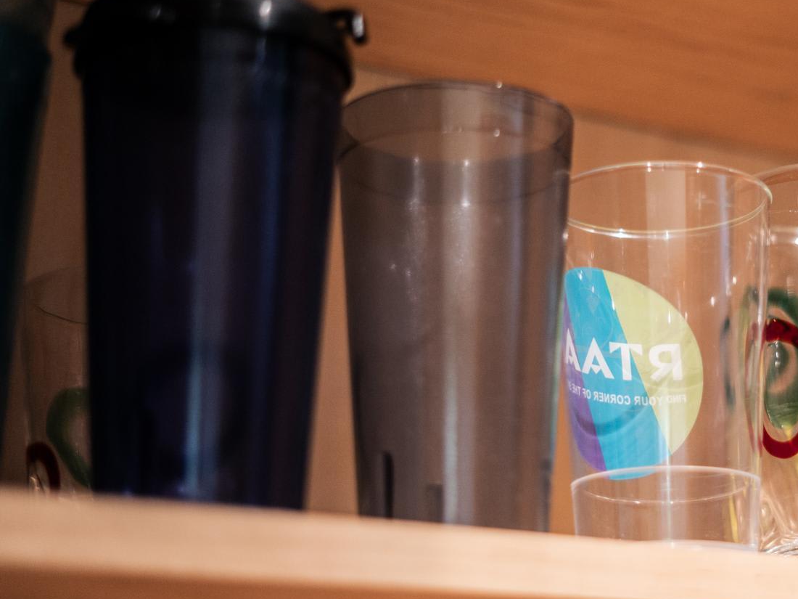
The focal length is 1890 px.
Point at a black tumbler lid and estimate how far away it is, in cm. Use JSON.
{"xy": [217, 14], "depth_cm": 60.4}
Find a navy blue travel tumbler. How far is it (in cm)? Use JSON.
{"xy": [206, 233], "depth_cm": 59.9}
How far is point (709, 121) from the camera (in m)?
1.026
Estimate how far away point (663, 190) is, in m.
0.723
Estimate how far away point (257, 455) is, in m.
0.598
